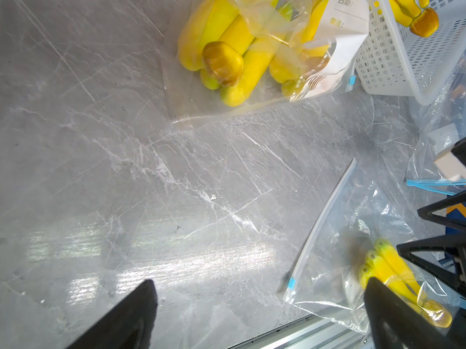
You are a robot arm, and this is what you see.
Quick check: is the gripper on the right side of the bag at (289, 29)? Yes or no?
no
how far and which way, in camera directions (left/right, up/down, forward/back), is the paper label at (344, 22) from the bag at (289, 29)?
right 5.1 cm, then up 1.3 cm, then forward 1.2 cm
